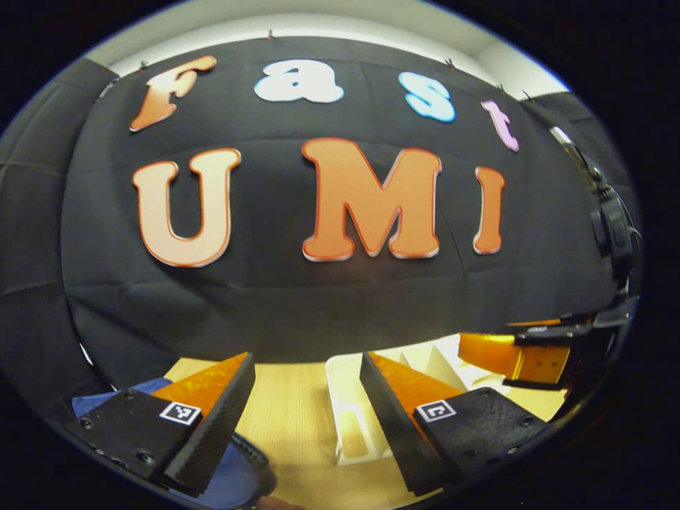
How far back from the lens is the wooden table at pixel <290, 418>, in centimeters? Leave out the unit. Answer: 38.6
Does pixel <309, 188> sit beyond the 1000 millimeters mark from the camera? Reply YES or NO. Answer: NO
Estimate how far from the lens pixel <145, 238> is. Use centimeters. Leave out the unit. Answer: 43.3
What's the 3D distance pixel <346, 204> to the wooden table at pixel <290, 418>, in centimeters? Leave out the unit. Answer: 58.1
